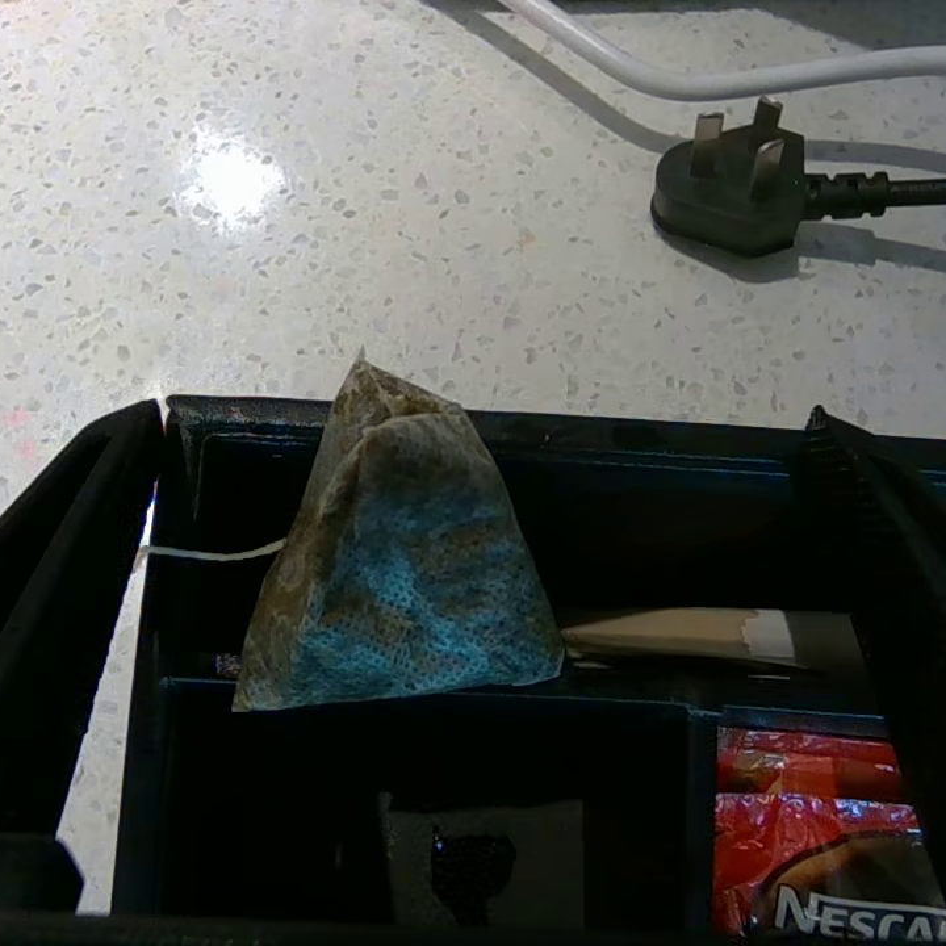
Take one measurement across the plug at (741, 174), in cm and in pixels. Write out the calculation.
True size ~ 3.9 cm
Edge pixels: (660, 161), (806, 185)
Size in the image = sqrt((806 - 660)**2 + (185 - 161)**2) = 148 px
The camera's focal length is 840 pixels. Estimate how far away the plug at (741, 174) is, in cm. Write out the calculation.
Depth = focal length * true size / size in the image = 840 * 3.9 / 148 = 22.1 cm
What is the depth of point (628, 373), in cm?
23.3
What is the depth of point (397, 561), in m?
0.11
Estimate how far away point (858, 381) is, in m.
0.23
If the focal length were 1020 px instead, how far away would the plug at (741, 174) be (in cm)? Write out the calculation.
Depth = focal length * true size / size in the image = 1020 * 3.9 / 148 = 26.9 cm
